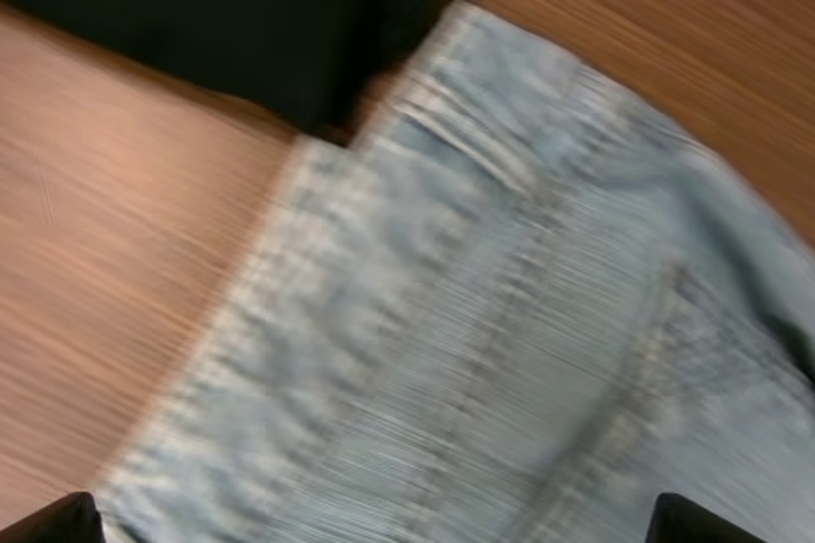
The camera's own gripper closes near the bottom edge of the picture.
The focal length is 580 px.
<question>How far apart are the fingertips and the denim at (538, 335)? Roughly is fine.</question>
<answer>12 centimetres.</answer>
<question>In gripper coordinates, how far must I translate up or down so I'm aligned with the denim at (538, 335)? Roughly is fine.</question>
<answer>2 centimetres down.</answer>
